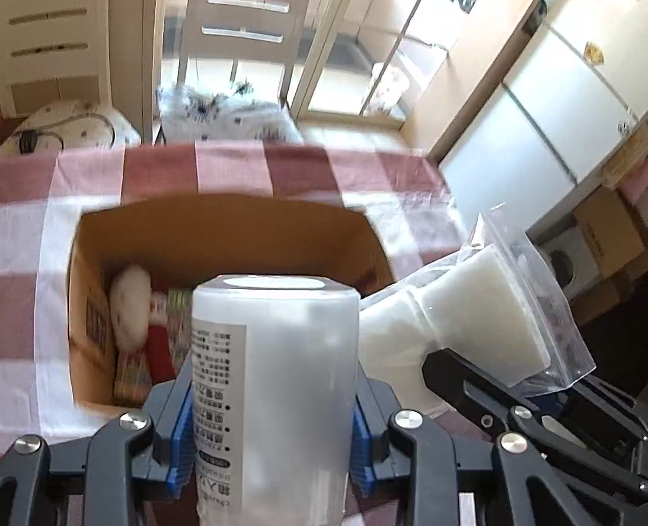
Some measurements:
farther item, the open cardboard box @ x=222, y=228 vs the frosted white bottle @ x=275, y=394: the open cardboard box
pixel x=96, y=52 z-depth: 0.703 meters
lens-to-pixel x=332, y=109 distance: 1.758 meters
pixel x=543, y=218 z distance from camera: 1.216 meters
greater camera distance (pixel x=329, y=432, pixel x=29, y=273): pixel x=29, y=273
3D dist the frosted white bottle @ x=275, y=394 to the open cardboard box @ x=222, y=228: 0.226 meters
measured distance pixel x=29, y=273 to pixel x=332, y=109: 1.696 meters
